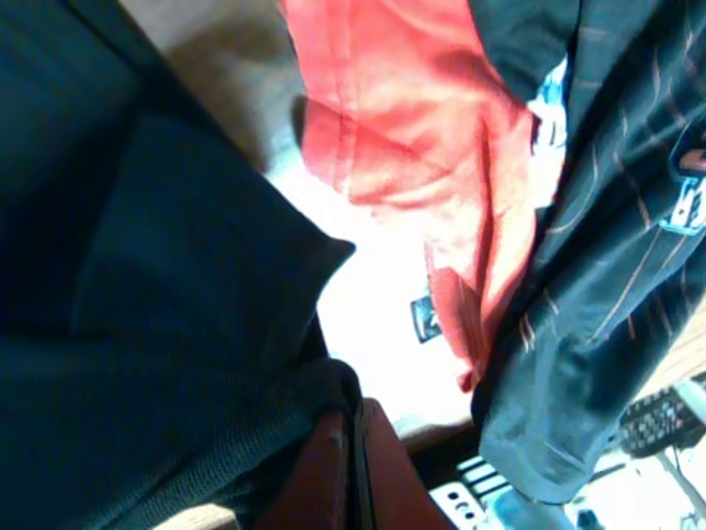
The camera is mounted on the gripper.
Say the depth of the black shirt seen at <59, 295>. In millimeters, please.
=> 163 mm
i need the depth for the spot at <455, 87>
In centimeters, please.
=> 14.1 cm
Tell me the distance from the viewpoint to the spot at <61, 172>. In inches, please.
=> 6.2 in
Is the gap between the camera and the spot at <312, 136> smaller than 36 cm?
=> yes
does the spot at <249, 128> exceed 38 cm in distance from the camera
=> no
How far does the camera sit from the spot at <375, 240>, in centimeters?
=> 20.2 cm
